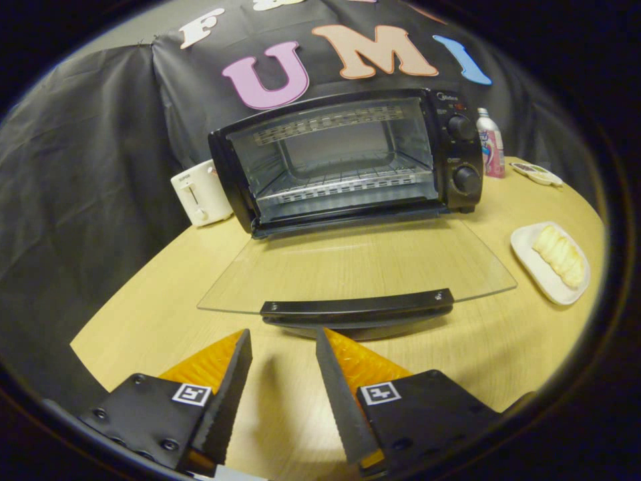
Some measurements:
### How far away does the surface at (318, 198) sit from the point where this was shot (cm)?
31.3

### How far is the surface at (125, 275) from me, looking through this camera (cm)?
47.8

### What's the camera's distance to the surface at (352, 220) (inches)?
10.7

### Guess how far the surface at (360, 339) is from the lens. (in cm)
14.5

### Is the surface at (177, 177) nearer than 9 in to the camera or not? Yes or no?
no

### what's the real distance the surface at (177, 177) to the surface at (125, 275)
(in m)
0.420

